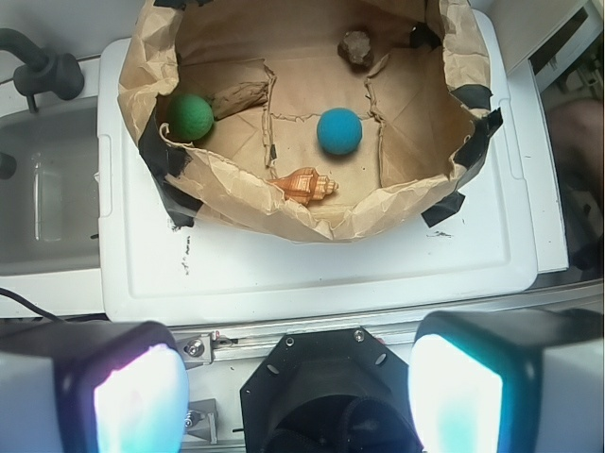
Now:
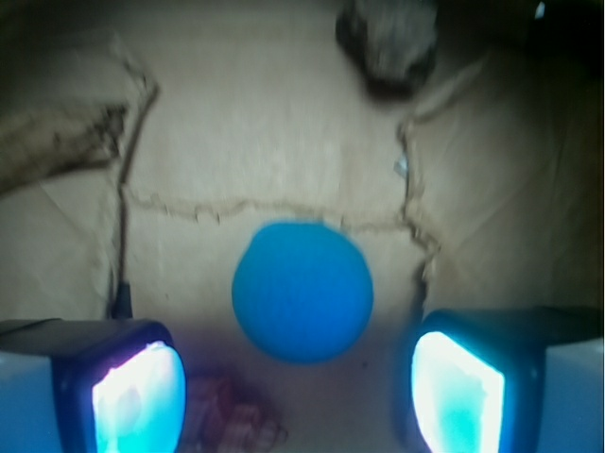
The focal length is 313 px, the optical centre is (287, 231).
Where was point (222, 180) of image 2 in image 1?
[303, 107]
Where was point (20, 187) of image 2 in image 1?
[229, 115]
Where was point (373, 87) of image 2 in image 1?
[353, 68]
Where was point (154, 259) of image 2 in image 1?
[282, 135]
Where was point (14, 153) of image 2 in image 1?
[234, 99]
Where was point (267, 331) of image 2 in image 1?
[329, 135]
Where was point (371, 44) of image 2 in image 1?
[350, 53]
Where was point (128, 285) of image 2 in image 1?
[274, 145]
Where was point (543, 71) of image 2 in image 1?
[417, 53]
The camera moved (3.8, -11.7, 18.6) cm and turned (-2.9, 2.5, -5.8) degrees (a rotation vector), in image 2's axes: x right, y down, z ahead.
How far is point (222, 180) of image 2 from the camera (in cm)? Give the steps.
In image 1: (303, 107)
Lens distortion: small
Corrected for the turn = (303, 107) rotated by (2.9, -2.5, 5.8) degrees = (303, 90)
Disparity in y = 90 - 180 = -90 px
Pixels from centre = 90 - 231 = -141 px
Depth = (focal length * move down - pixels from centre * move ahead) / disparity = (313 * (-11.7) - (-141) * 18.6) / (-90) = (-3662.1 - (-2622.6)) / (-90) = -1039.5 / (-90) = 11.6 cm
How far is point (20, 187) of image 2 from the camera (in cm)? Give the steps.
In image 1: (229, 115)
Lens distortion: too large to triangulate
Depth by eye: about 10.4 cm
